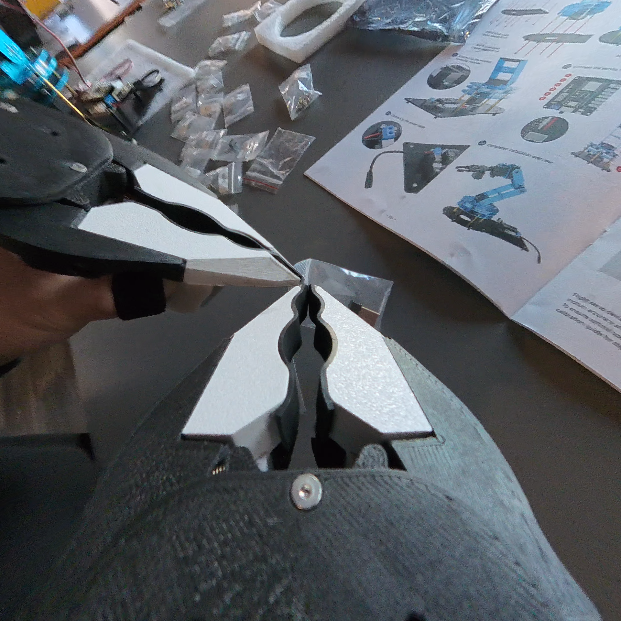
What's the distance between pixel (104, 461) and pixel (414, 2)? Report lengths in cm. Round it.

50 cm

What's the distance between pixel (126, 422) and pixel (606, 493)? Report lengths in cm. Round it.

29 cm

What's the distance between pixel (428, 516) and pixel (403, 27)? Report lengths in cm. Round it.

41 cm

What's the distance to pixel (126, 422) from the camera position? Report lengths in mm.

206 mm

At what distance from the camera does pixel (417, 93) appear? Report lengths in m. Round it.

0.24 m

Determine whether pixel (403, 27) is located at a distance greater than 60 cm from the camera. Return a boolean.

False

